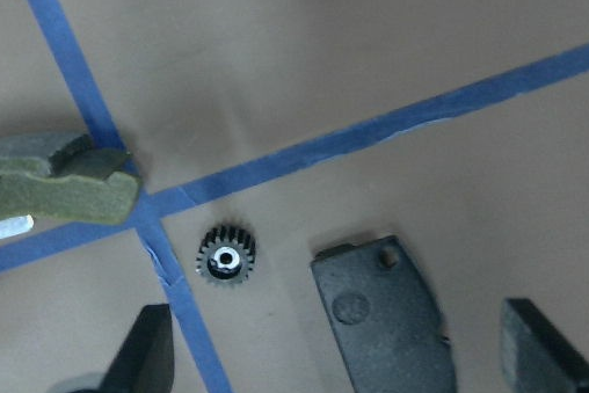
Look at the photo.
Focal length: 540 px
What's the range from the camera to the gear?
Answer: 8.1 inches
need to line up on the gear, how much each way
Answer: left 1.5 inches / up 0.0 inches
